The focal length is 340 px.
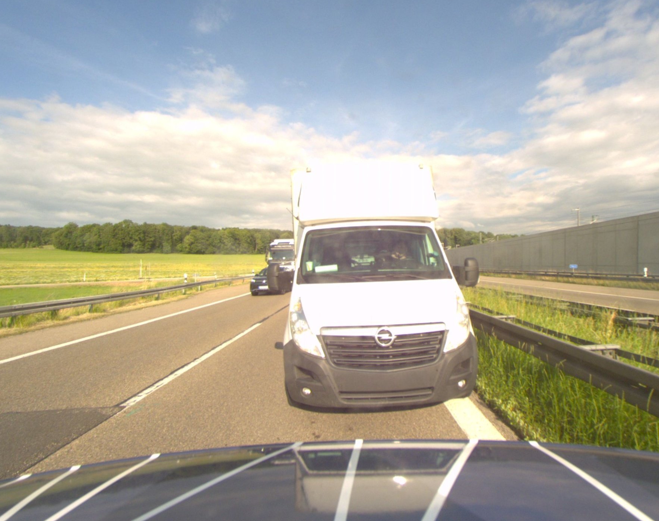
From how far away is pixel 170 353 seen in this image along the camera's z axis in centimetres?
722

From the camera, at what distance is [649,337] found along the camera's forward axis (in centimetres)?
437

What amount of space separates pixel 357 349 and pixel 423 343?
1.97 feet

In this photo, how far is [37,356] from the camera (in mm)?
7823

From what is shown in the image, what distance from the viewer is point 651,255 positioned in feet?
84.6

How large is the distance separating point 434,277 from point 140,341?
7.83m

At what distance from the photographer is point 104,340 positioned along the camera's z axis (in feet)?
30.1

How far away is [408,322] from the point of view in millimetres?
3127

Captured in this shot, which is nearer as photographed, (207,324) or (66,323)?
(207,324)

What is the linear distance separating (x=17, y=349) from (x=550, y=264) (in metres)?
47.3

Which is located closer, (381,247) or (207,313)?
(381,247)

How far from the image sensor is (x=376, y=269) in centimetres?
500

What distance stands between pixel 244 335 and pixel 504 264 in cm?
5407

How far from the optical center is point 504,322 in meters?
5.22

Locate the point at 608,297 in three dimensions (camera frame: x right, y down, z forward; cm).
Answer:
(1394, 180, 1554)

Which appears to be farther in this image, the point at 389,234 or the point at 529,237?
the point at 529,237

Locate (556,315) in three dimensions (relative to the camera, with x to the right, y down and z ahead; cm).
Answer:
(423, 101, 588)

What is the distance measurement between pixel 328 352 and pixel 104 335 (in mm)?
9362

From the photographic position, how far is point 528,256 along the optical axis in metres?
45.6

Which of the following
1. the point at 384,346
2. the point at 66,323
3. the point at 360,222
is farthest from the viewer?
the point at 66,323

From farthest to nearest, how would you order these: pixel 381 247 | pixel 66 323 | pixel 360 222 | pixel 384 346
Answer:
1. pixel 66 323
2. pixel 381 247
3. pixel 360 222
4. pixel 384 346

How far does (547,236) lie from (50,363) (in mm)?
47704

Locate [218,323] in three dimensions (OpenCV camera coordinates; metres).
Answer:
(-3.40, 1.98, 10.92)
